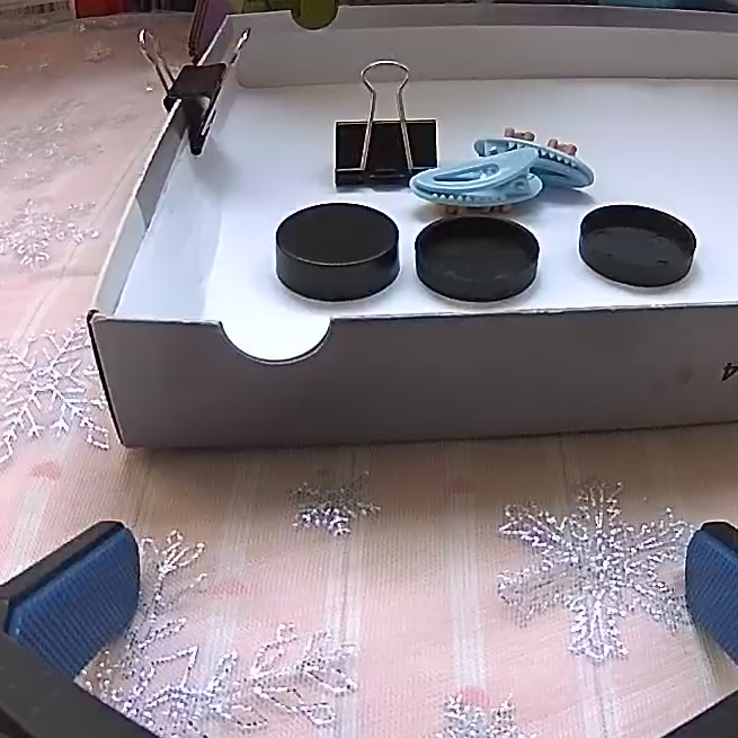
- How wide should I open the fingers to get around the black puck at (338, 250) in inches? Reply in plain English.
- roughly 1.3 inches
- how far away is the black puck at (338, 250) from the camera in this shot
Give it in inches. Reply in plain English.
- 8.8 inches, roughly.
